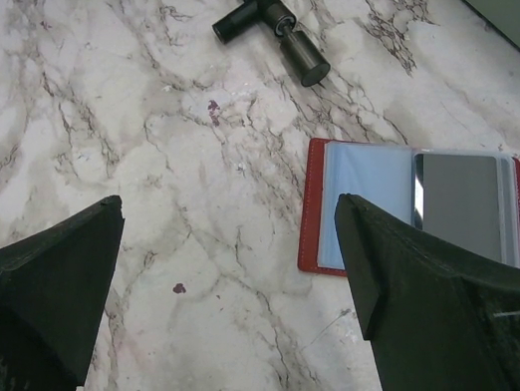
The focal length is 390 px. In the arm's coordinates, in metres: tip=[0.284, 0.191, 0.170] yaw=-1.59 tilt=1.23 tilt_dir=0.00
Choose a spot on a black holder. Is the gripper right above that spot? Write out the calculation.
Black holder: at (261, 6)
Spot straight below the gripper: (255, 254)
Offset right in the image ≈ 0.012 m
Offset up in the image ≈ 0.205 m
Image right, in the arm's axes = (cos(yaw), sin(yaw)) = (cos(-1.59), sin(-1.59)) = (-0.019, -1.000)
Image up, in the arm's axes = (-sin(yaw), cos(yaw)) = (1.000, -0.019)
Move = offset right × image right + offset up × image up = 0.012 × (-0.019, -1.000) + 0.205 × (1.000, -0.019) = (0.205, -0.016) m
Goal = tip + move = (0.284, 0.191) + (0.205, -0.016) = (0.489, 0.175) m
Distance to move = √(0.205² + (-0.016)²) = 0.206 m
Lined up (within 0.02 m)? 0.206 ≥ 0.02, so no
